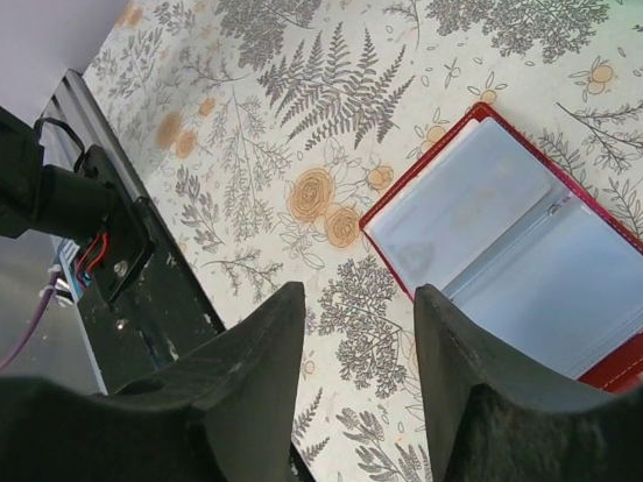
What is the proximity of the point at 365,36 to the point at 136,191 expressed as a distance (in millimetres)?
268

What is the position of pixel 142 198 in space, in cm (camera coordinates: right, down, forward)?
(-16.7, -4.0, 48.8)

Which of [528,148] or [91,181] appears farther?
[91,181]

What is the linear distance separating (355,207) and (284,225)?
0.061 m

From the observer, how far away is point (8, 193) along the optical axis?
1.378 feet

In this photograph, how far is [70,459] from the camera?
3.9 cm

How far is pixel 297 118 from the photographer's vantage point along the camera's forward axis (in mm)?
384

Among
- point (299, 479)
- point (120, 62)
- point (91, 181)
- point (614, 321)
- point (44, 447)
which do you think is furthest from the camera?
point (120, 62)

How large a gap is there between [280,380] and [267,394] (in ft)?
0.041

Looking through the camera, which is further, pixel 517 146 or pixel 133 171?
pixel 133 171

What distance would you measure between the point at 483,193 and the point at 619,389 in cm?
11.0

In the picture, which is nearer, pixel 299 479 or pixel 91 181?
pixel 299 479

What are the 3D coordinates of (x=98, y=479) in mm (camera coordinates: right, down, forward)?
(-18, 20, 43)

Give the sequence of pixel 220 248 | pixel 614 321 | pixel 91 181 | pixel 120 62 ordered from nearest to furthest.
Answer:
pixel 614 321, pixel 220 248, pixel 91 181, pixel 120 62

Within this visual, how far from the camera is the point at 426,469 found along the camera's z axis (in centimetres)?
25.0

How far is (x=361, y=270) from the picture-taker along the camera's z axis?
308mm

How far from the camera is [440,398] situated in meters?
0.096

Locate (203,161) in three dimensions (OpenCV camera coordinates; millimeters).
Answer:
(-102, -70, 446)

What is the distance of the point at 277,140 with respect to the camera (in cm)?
39.1

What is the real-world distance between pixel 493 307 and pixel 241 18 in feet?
1.209

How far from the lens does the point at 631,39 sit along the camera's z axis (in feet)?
0.788

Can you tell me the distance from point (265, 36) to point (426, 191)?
0.245m

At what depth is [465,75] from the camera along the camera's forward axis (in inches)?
11.72
